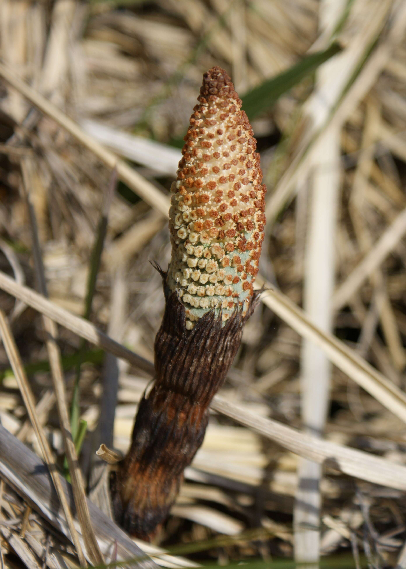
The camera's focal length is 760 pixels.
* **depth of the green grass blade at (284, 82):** 6.9 inches.
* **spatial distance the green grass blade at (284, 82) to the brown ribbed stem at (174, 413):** 3.4 inches.
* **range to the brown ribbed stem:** 4.9 inches.
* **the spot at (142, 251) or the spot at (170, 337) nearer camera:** The spot at (170, 337).
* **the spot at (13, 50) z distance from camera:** 8.5 inches.
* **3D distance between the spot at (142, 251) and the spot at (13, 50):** 2.7 inches.
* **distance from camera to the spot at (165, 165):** 8.1 inches.
